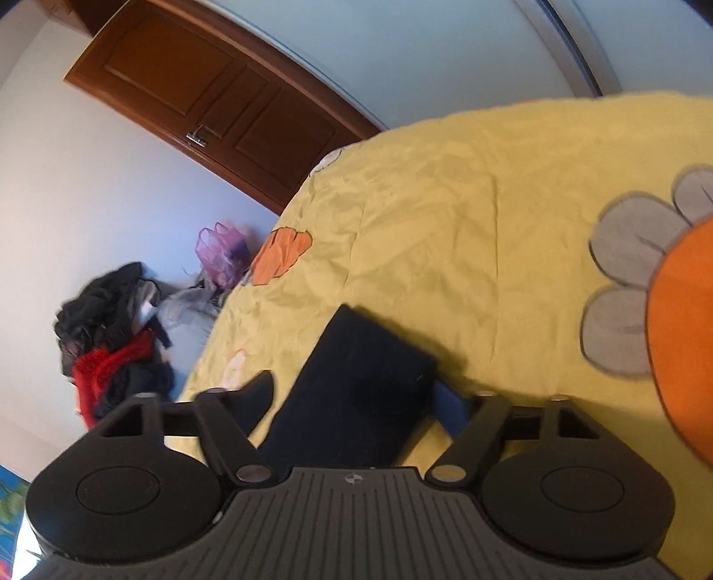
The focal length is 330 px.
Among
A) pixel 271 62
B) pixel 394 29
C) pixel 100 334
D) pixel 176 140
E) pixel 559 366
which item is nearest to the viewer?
pixel 559 366

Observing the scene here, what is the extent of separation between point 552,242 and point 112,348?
1.79 m

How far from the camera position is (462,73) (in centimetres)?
59.4

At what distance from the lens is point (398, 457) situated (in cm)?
11.8

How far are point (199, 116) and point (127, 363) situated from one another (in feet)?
4.76

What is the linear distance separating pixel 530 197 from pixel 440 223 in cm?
5.6

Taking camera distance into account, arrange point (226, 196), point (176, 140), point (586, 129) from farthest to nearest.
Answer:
1. point (226, 196)
2. point (176, 140)
3. point (586, 129)

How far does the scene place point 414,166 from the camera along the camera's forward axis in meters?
0.23

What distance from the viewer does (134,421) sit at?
72 millimetres

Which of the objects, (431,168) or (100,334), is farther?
(100,334)

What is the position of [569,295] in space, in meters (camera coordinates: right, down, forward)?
(0.078, -0.001, 0.102)

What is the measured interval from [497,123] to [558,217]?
9.7 centimetres

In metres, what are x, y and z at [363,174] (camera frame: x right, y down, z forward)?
(0.010, -0.116, 0.296)

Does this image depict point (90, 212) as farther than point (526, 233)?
Yes

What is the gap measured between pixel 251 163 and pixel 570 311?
6.765 feet

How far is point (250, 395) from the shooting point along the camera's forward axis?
4.64 inches

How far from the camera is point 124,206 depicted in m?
1.63

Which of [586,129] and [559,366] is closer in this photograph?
[559,366]

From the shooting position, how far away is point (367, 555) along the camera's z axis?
0.123 feet

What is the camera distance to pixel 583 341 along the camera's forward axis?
9.0cm

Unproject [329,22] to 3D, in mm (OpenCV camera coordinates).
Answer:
(-59, -702, 626)

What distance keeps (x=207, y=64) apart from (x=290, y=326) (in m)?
2.12

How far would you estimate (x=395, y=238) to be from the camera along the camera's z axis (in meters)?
0.21
